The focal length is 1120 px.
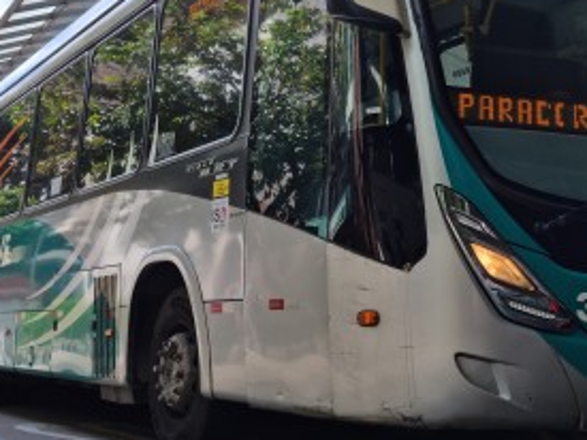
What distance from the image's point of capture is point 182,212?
7008mm

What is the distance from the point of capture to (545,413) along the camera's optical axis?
4830 millimetres

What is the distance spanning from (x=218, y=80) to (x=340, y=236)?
6.32 feet

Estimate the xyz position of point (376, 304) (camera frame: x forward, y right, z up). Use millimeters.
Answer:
(5153, 377, -378)

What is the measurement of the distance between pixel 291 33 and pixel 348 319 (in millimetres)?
1736

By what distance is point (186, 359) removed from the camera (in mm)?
6962

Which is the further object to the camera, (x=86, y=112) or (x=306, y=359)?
(x=86, y=112)

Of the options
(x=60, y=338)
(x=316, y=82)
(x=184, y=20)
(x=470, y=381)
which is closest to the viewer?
(x=470, y=381)

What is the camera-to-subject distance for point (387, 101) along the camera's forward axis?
5271 mm

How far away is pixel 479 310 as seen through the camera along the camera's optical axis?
480 cm

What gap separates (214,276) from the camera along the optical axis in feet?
21.4

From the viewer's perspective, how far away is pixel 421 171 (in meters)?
5.03

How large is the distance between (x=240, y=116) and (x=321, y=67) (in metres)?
0.91

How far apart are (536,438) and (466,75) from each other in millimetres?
3235

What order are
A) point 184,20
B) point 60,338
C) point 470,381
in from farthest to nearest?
1. point 60,338
2. point 184,20
3. point 470,381

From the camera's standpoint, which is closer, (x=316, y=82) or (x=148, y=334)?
(x=316, y=82)

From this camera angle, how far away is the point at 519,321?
4.83 m

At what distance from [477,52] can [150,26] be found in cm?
356

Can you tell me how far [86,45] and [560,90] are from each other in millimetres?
5292

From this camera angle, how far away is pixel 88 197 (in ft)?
28.7

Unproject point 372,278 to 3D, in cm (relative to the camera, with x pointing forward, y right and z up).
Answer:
(518, 36, -26)

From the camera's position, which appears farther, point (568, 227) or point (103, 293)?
point (103, 293)

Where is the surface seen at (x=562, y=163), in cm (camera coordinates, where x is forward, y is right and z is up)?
(519, 124, 26)
